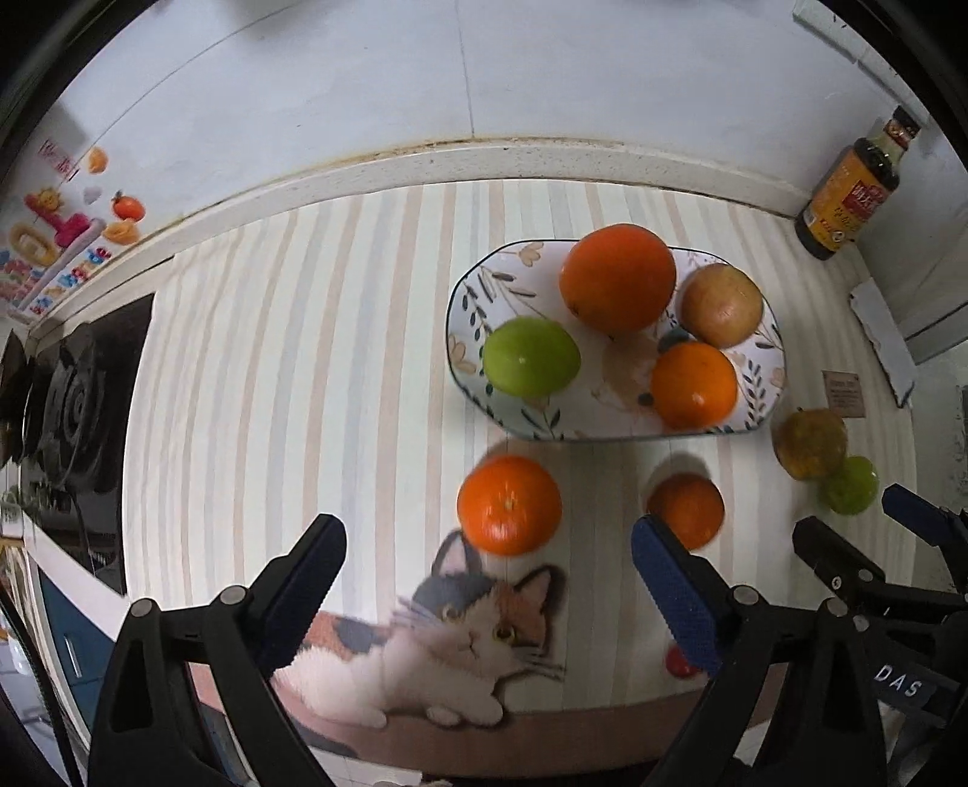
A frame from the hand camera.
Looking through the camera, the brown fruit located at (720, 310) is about 0.214 m away.
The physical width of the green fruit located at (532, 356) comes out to 0.061 m.
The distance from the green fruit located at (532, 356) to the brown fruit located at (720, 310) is 0.140 m.
